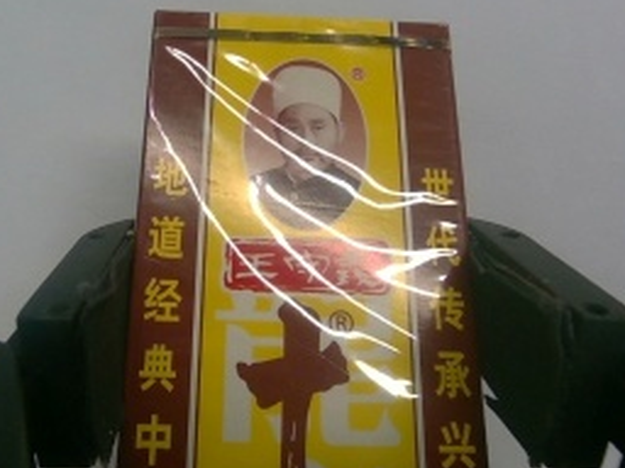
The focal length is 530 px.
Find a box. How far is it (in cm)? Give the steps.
Location: (303, 376)
Edges: (135, 265), (465, 265)
Size in pixels = 465 - 135 = 330 px
True size: about 5.3 cm
Distance from the camera = focal length * true size / size in pixels = 530 * 5.3 / 330 = 8.5 cm
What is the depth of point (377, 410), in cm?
7.9
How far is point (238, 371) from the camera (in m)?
0.08
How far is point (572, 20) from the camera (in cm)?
18.3
